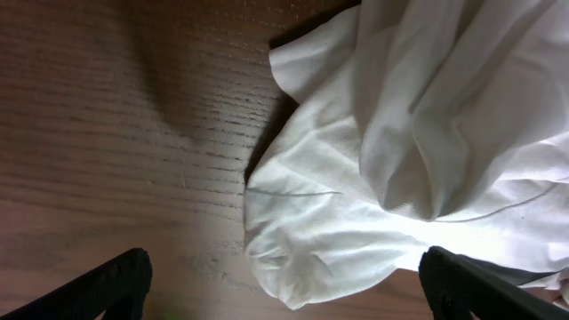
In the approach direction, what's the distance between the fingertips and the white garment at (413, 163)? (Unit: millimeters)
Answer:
10 mm
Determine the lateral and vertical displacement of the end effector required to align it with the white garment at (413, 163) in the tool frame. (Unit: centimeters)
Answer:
4.1 cm to the right, 3.2 cm up
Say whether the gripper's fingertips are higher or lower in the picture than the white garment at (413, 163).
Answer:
lower
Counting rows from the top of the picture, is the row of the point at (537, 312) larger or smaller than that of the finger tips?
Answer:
larger
